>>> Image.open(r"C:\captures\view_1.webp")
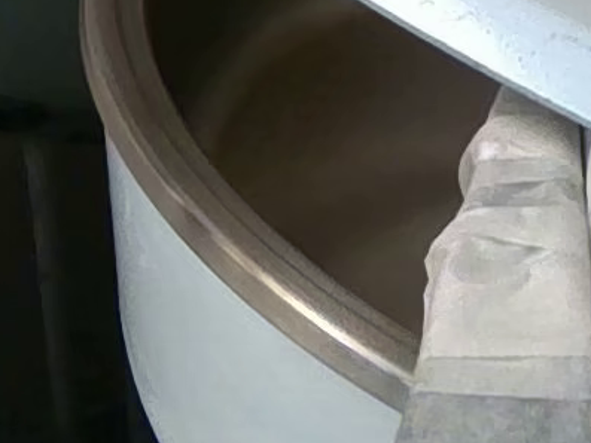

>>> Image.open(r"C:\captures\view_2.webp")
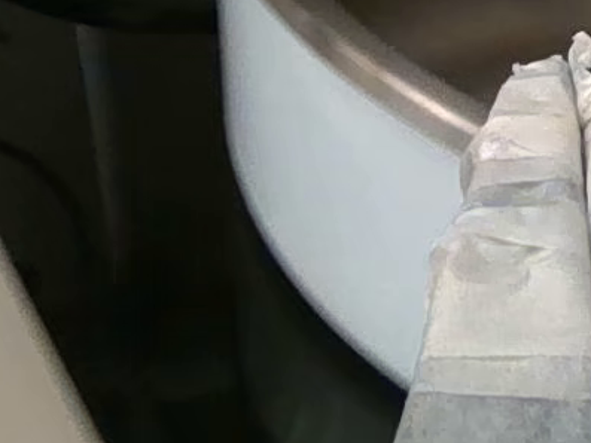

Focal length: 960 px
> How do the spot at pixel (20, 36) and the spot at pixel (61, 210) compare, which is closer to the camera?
the spot at pixel (61, 210)
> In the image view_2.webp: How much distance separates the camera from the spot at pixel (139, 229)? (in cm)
~31.2 cm
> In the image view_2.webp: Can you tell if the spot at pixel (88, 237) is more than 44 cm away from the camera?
no
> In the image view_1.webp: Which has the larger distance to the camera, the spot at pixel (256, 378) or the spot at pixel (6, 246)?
the spot at pixel (6, 246)
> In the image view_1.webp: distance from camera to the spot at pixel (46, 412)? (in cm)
~27.5 cm
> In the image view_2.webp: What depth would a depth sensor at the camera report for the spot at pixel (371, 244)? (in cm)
~23.2 cm
